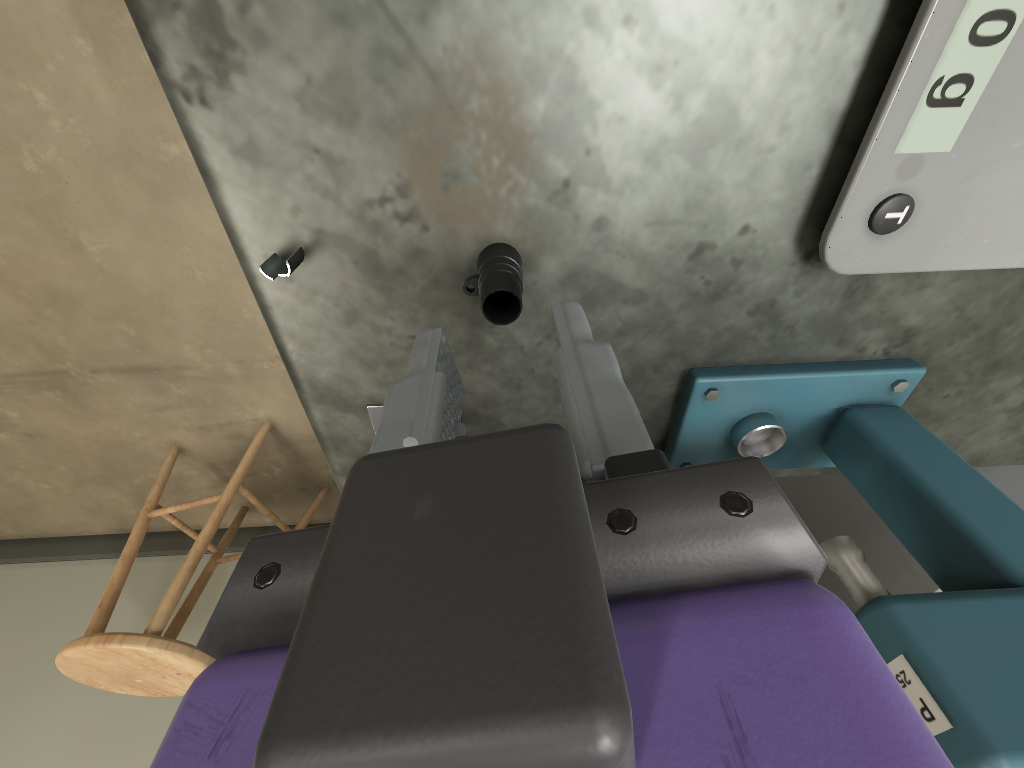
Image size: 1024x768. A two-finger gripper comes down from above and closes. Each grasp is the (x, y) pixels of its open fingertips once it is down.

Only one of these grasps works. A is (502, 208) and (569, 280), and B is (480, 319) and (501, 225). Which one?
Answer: B

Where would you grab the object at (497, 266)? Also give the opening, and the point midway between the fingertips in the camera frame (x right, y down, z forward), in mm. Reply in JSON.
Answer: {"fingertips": [[469, 236], [531, 308]], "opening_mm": 47, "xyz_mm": [-5, -53, 202]}

